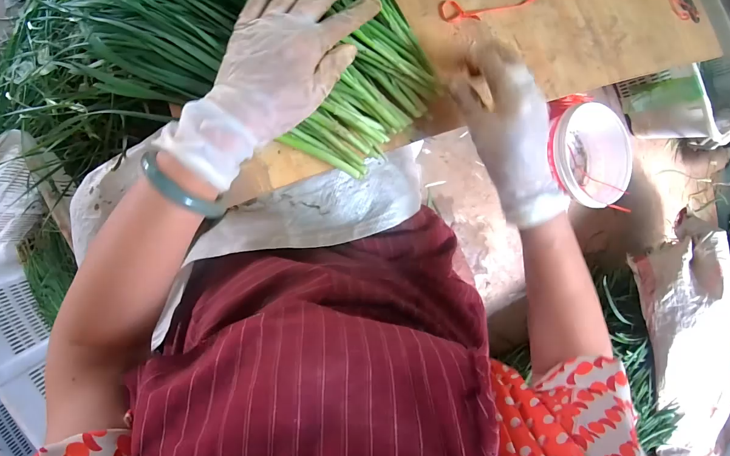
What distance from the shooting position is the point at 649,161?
0.90m

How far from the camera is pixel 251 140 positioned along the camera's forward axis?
226 mm

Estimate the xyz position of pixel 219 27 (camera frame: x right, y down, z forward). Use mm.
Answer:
(-120, -175, 271)

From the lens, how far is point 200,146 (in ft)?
0.66

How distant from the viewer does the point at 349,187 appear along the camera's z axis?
1.229 ft

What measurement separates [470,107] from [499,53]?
0.165 ft

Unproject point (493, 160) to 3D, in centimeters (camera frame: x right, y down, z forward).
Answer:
(9.8, -5.0, 26.7)

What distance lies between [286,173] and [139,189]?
5.65 inches

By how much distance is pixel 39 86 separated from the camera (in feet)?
1.42

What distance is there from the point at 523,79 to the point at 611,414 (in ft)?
0.80

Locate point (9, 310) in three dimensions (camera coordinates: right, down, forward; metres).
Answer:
(-0.805, 0.201, 0.546)

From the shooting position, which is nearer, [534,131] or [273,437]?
[273,437]

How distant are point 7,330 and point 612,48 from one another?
120.1 centimetres

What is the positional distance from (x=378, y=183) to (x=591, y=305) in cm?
23.6

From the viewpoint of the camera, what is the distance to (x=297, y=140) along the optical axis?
0.31 meters

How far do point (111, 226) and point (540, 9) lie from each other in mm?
465

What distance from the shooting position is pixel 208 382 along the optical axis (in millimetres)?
170

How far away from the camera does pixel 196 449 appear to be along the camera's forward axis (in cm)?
13.9

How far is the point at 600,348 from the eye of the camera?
0.27m
